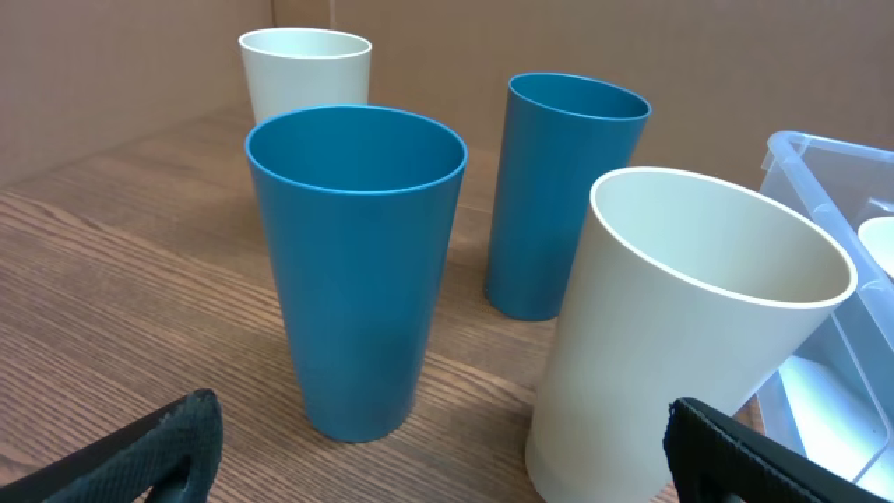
> so is the container at (827, 396) left of the tool tip or what
Yes or no?
No.
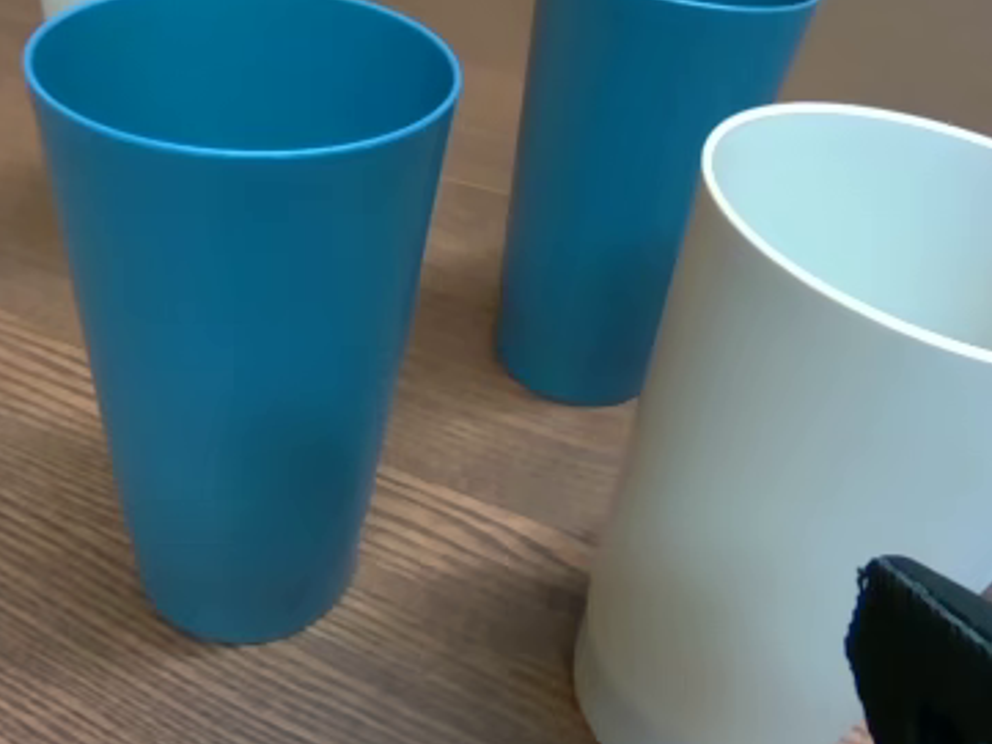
> so is the light blue cup at (245, 100) left of the tool tip or what
Yes or no?
Yes.
